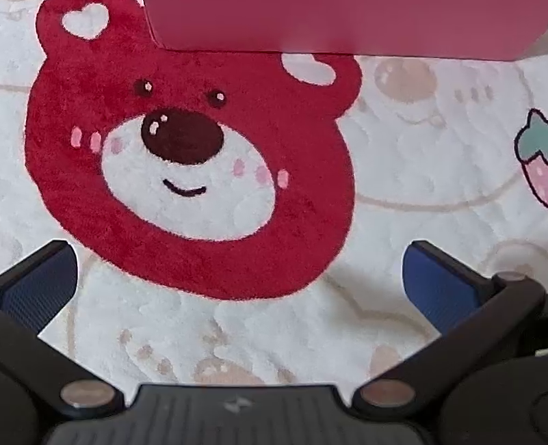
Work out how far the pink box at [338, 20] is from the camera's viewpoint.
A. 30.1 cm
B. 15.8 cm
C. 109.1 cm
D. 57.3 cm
A
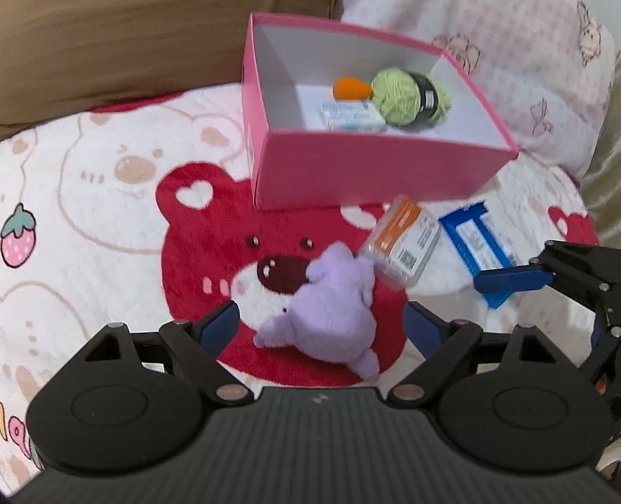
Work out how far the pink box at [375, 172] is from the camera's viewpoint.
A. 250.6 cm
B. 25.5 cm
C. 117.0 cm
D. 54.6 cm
B
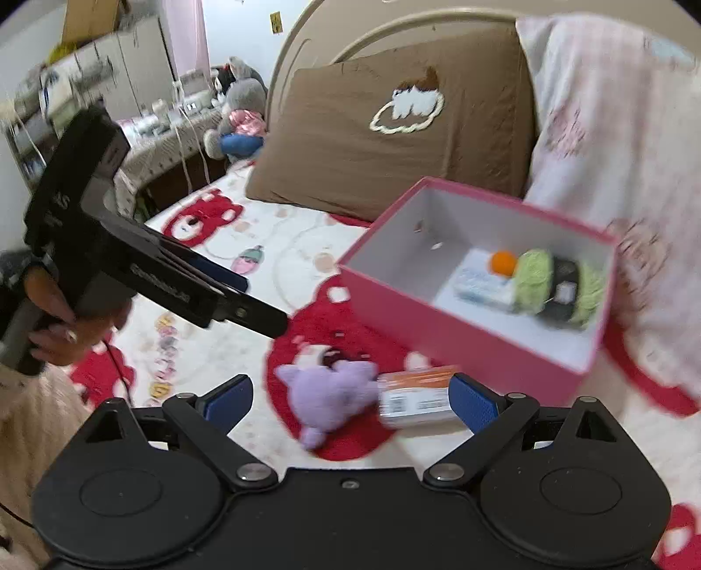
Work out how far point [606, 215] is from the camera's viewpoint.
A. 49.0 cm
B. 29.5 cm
B
